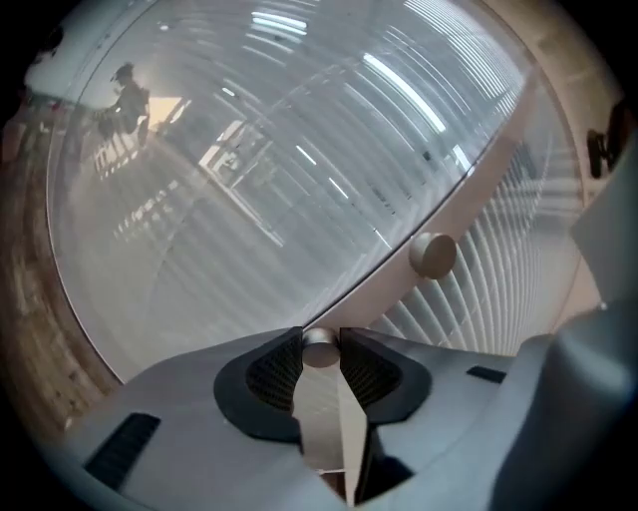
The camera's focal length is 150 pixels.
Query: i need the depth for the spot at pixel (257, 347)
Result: 0.055 metres
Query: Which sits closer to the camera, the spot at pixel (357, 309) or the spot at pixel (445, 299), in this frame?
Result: The spot at pixel (357, 309)
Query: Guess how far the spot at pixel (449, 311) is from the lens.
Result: 0.118 metres
